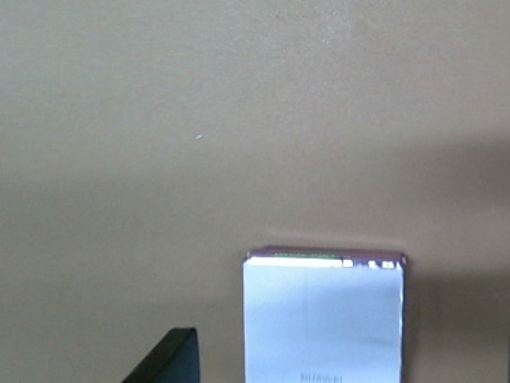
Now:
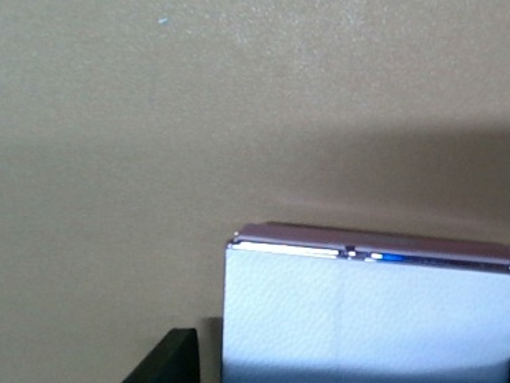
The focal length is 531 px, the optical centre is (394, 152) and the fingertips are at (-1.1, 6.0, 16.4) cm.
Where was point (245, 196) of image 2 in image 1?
[262, 212]
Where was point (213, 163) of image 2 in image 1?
[235, 183]
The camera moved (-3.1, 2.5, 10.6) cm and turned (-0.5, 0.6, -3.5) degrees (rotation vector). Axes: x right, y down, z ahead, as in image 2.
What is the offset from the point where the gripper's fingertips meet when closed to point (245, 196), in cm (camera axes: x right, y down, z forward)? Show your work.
In image 1: (262, 212)
Lens distortion: small
Without the rotation = (262, 212) rotated by (0.5, -0.6, 3.5) degrees = (253, 199)
Shift in x = 253 − 245 = 8 px, too small to triangulate
Depth by eye ≈ 14.7 cm
Right of the camera = (x − centre x) × depth / focal length = (245 − 394) × 14.7 / 531 = -4.1 cm
Down from the camera = (y − centre y) × depth / focal length = (196 − 152) × 14.7 / 531 = 1.2 cm
From the fingertips = (right, down, depth) − fingertips = (-4.1, 1.2, 14.7) − (-1.1, 6.0, 16.4) = (-3.0, -4.8, -1.7) cm
Would closing now pinch that exact spot? no
